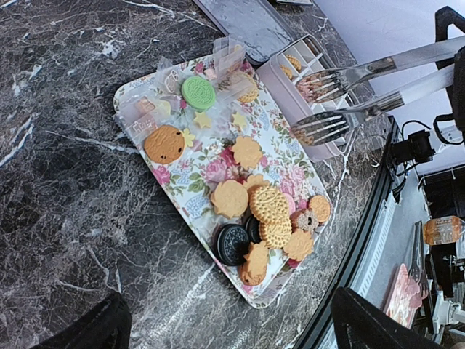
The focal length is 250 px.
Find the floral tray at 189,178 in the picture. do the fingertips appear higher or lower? In the picture, the fingertips appear lower than the floral tray at 189,178.
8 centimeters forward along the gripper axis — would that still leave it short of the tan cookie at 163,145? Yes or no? yes
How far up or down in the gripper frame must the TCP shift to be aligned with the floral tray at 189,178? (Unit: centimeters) Move the gripper 2.3 centimeters down.
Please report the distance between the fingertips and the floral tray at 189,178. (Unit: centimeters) That's about 18.4 centimeters.
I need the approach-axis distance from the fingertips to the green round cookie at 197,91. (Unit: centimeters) 23.9 centimeters in the pointing direction.
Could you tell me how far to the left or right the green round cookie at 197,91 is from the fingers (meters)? Looks like 0.038 meters left.
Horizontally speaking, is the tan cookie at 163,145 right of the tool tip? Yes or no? no
